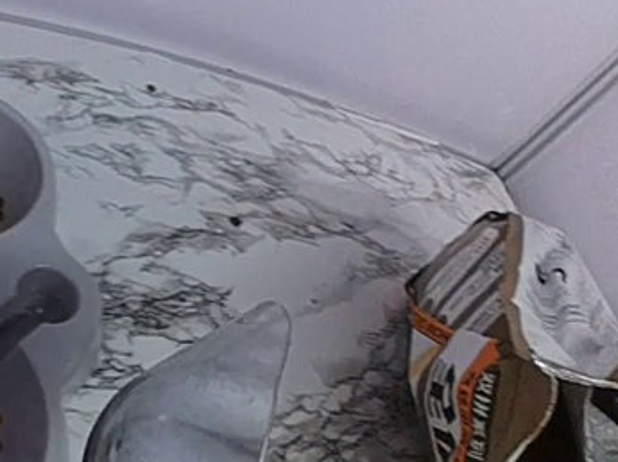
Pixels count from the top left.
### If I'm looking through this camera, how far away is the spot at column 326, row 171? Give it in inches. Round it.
25 in.

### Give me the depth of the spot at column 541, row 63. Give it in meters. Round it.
0.84 m.

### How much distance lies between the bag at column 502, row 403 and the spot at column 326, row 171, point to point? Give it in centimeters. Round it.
38 cm.

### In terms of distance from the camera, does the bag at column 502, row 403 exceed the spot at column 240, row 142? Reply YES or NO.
NO.

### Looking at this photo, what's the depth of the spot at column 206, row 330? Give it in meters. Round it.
0.40 m.

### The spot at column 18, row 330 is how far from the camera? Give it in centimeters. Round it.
27 cm.

